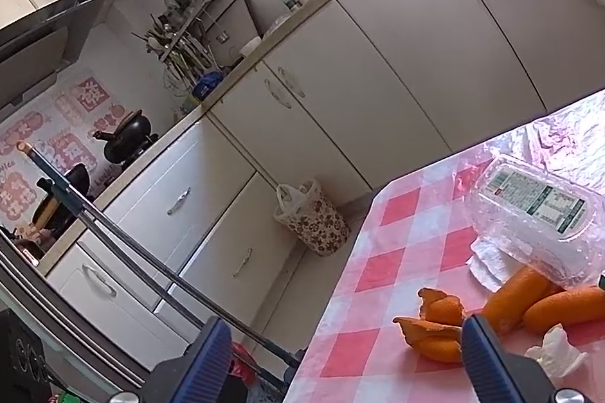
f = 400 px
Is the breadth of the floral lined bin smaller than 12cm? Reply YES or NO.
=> NO
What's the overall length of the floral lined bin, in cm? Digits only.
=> 33.6
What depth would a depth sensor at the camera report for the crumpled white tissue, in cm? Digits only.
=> 21.6
